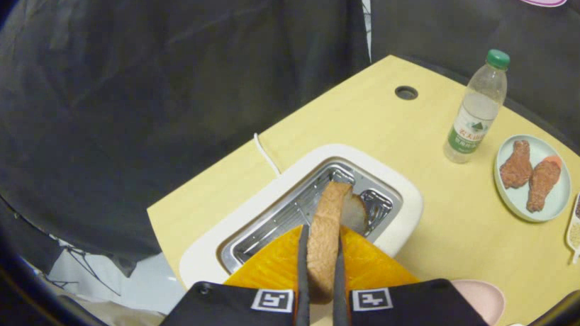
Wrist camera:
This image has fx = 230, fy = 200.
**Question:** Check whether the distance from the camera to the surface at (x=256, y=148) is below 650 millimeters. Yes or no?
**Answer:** Yes.

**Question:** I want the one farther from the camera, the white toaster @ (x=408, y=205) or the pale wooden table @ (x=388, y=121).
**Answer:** pale wooden table

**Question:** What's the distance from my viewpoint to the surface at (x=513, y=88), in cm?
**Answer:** 34.9

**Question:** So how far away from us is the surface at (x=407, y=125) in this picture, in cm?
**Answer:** 41.1

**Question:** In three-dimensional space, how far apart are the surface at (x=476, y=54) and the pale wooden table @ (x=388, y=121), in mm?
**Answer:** 345

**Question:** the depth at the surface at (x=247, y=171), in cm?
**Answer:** 43.0

